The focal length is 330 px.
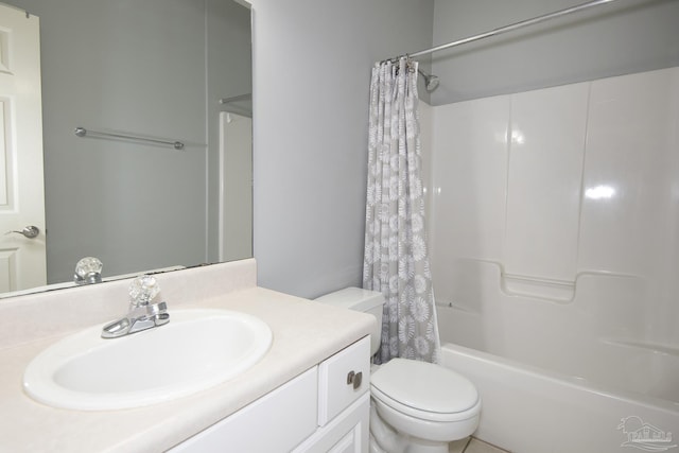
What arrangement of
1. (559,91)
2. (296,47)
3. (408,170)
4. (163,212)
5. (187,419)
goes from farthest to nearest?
(559,91)
(408,170)
(296,47)
(163,212)
(187,419)

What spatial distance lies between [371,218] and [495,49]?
5.17ft

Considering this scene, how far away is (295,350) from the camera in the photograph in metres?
0.73

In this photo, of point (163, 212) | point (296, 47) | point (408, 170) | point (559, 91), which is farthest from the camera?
point (559, 91)

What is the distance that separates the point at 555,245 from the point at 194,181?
208 cm

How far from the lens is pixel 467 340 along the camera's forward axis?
7.47ft

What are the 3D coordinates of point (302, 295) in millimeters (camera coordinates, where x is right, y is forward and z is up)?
(-171, 1530, -322)

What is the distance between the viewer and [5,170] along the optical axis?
0.75 m

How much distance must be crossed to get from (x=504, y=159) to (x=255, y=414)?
7.17 ft

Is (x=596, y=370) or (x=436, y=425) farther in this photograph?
(x=596, y=370)

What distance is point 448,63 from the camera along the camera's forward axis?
2486 mm

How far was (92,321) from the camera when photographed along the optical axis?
84cm

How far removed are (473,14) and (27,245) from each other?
283 centimetres

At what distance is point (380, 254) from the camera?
179 centimetres

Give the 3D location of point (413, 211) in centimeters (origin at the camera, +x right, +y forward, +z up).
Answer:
(38, 167, 8)

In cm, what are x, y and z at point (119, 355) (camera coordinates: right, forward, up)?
(-51, 76, -30)

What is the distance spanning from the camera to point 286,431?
2.24 ft

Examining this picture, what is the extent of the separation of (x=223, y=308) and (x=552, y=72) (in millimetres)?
2393

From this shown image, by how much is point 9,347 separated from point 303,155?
3.64 feet

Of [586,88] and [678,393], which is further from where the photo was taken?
[586,88]

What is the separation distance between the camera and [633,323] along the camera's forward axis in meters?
1.81

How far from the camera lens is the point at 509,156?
218 cm
